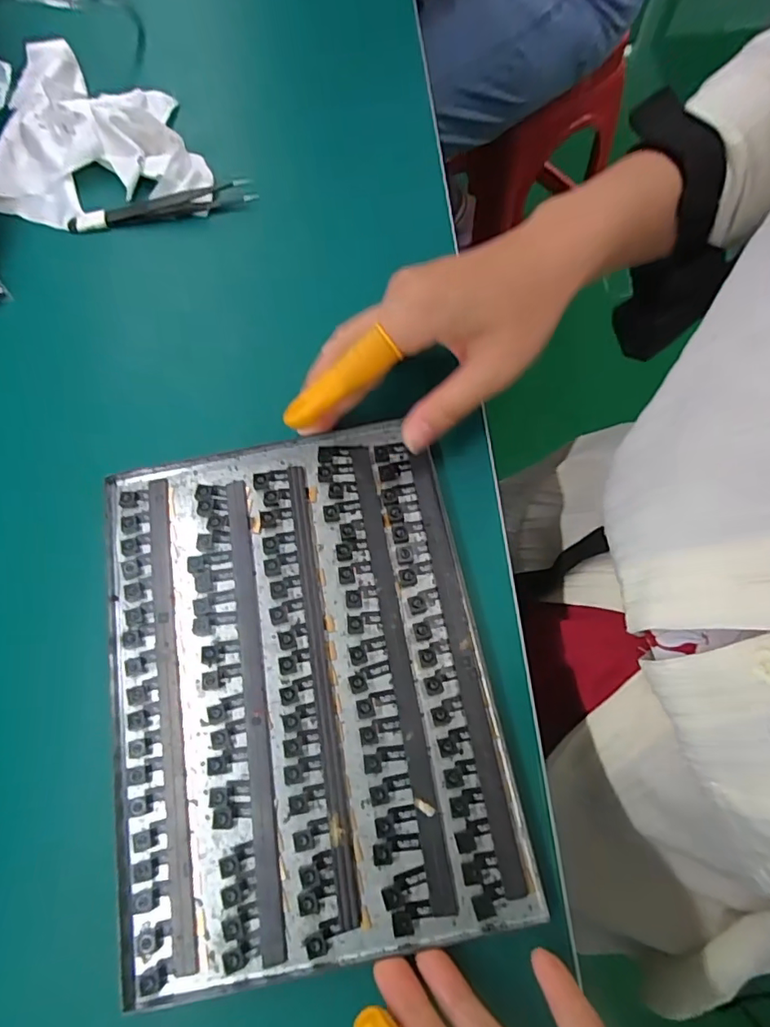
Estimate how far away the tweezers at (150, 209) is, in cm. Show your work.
Edge pixels: (67, 229), (254, 193)
True span across the view ≈ 12.7 cm
Span in the image = √((254 − 67)² + (229 − 193)²) = 190 px
Focal length ≈ 530 px
Distance from the camera = focal length × true span ÷ span in the image = 530 × 12.7 ÷ 190 = 35.4 cm
